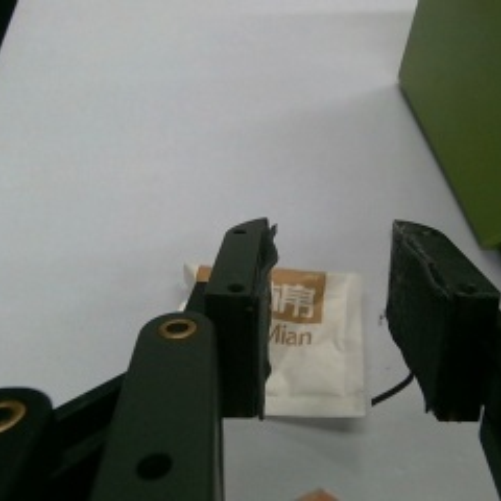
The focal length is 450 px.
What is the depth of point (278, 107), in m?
0.230
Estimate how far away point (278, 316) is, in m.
0.145
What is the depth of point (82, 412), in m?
0.065
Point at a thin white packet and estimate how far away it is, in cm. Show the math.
Pixel: (314, 339)
Edges: (316, 272), (316, 416)
Apparent size = 416 − 272 = 144 px
Real size ≈ 4.6 cm
Distance = focal length × real size ÷ apparent size = 450 × 4.6 ÷ 144 = 14.4 cm
